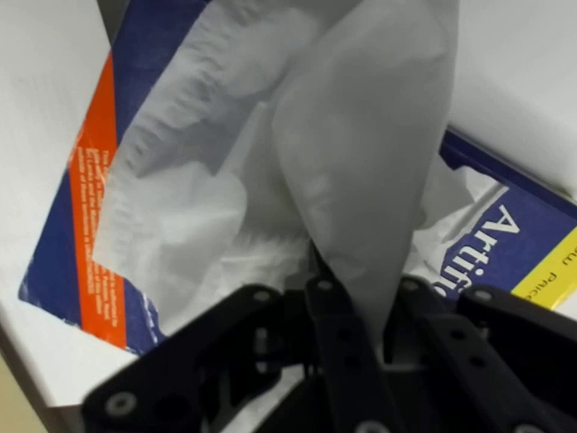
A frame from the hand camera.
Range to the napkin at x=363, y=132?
5.7 inches
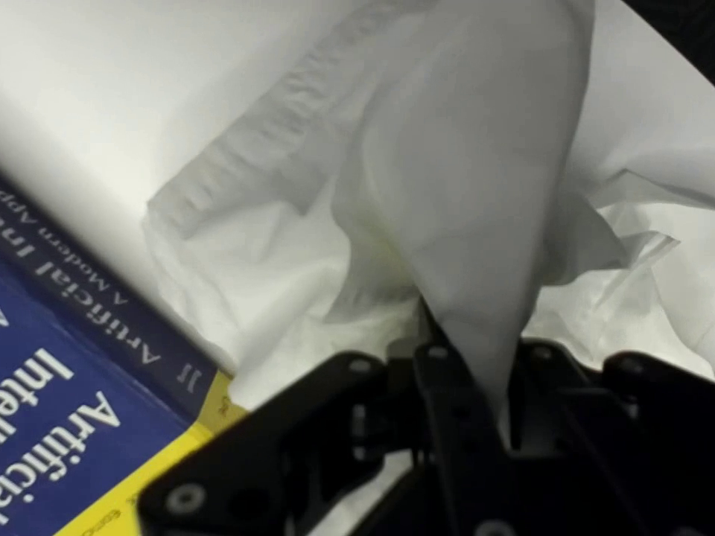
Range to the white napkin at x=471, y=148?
5.7 inches
